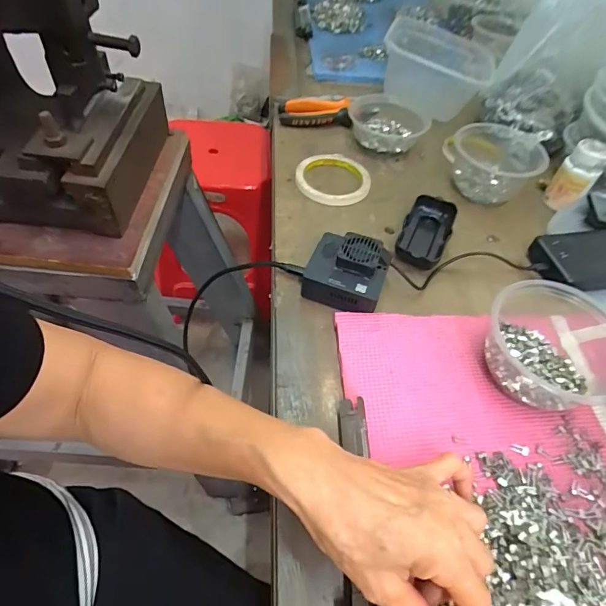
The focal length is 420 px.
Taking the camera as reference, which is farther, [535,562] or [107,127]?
[107,127]

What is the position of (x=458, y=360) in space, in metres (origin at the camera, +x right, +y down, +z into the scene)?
(0.143, 0.053, 0.389)

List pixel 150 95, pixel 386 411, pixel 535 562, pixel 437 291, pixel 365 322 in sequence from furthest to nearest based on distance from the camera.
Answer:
pixel 150 95 → pixel 437 291 → pixel 365 322 → pixel 386 411 → pixel 535 562

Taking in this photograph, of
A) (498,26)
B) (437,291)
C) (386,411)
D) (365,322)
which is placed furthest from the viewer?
(498,26)

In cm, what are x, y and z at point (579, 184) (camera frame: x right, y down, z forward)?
(34.3, -14.7, 52.4)

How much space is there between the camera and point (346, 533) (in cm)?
23.2

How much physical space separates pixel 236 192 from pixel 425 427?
72.1 cm

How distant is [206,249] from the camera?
0.836 metres

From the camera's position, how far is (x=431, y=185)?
0.558 metres

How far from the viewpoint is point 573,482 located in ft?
1.078

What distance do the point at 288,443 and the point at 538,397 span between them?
0.226m

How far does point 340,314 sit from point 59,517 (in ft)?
1.011

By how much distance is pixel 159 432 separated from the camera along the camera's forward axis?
28.3cm

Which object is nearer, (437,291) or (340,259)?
(340,259)

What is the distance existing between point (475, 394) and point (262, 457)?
0.214m

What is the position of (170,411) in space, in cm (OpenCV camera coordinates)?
(-9.0, 7.4, 28.7)

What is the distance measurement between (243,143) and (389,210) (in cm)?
61.5

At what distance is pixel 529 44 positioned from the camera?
23.41 inches

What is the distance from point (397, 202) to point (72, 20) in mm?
396

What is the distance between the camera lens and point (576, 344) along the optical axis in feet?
1.360

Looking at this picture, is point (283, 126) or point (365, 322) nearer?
point (365, 322)

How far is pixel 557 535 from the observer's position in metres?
0.296

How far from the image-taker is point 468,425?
0.353 metres
